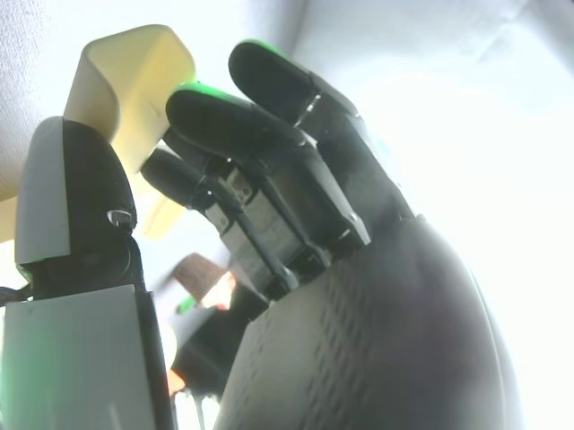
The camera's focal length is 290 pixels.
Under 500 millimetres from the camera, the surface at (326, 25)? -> Yes
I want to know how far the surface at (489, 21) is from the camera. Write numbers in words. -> One hundred seventy-three millimetres
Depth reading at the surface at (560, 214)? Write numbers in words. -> Two hundred seventeen millimetres
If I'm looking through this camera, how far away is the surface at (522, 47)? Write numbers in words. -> One hundred seventy-three millimetres
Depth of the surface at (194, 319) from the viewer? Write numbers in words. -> Six hundred fifty-seven millimetres
